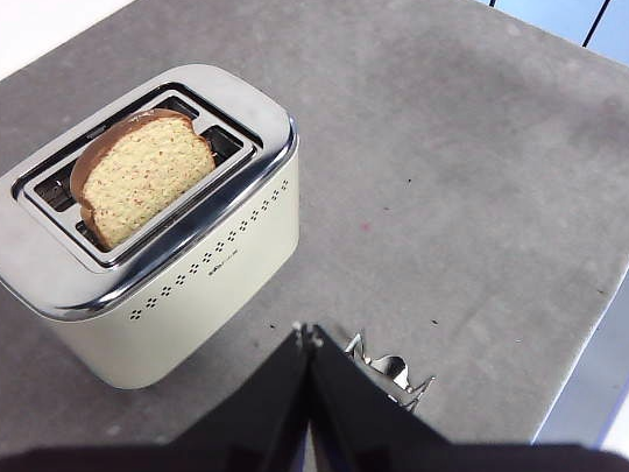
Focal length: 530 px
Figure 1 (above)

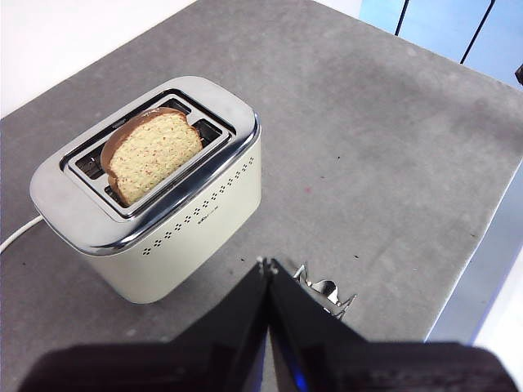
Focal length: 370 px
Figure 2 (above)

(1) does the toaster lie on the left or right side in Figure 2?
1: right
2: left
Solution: 2
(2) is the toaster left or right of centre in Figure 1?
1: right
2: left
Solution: 2
